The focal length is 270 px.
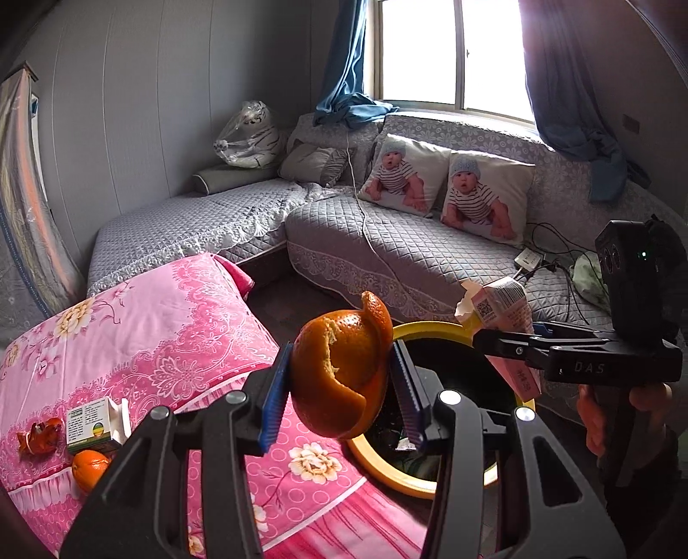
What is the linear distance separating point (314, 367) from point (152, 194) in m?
1.978

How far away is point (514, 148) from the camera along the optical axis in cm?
95.9

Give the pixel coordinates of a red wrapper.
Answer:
(38, 436)

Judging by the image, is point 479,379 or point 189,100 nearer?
point 479,379

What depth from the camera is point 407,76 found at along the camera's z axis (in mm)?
1524

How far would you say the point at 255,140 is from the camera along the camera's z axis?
1.615 meters

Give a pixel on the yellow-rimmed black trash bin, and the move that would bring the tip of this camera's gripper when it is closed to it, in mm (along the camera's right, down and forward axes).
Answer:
(430, 329), offset (137, 45, 270)

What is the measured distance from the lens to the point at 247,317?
0.422 metres

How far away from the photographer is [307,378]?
9.3 cm

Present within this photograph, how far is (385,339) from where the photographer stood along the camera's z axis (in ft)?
0.375

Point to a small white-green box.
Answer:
(92, 423)

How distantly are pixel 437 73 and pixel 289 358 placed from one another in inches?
81.21

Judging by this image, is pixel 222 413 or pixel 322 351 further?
pixel 322 351

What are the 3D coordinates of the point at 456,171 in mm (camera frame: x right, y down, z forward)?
(500, -481, 1038)

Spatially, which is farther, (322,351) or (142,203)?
(142,203)

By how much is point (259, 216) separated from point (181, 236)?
0.362m

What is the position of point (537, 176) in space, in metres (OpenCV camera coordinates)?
(0.888, -0.472, 0.907)

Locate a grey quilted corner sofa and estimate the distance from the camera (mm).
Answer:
(387, 241), 877 mm

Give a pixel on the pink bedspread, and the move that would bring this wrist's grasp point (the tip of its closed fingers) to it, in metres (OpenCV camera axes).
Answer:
(142, 327), offset (-0.336, 0.045, 0.210)

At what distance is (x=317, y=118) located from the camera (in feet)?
5.060

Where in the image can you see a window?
[451, 51]

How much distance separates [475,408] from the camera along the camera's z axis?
0.070 m

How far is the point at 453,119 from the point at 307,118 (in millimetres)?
1102
